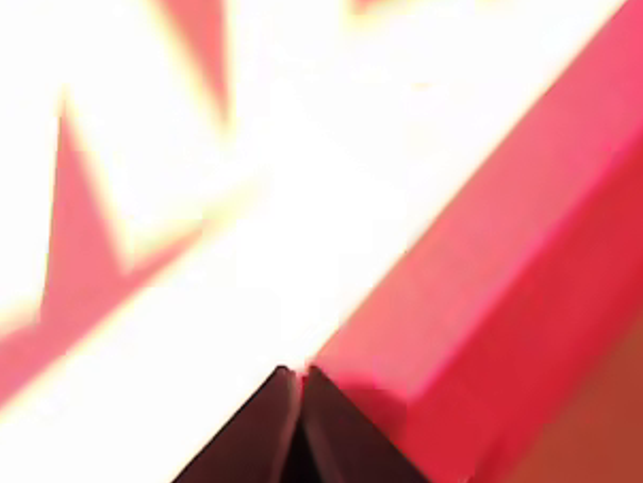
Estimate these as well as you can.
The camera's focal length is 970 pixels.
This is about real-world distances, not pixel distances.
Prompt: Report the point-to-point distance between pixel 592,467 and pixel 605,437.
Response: About 0.8cm

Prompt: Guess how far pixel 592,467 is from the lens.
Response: About 24.3cm

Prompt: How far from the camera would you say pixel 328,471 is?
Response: About 10.2cm

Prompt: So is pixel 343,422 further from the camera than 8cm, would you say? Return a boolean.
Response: True

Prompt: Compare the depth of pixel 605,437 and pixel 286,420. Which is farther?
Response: Pixel 605,437

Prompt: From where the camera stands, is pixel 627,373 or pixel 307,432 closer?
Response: Pixel 307,432

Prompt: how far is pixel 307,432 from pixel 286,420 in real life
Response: About 0.3cm

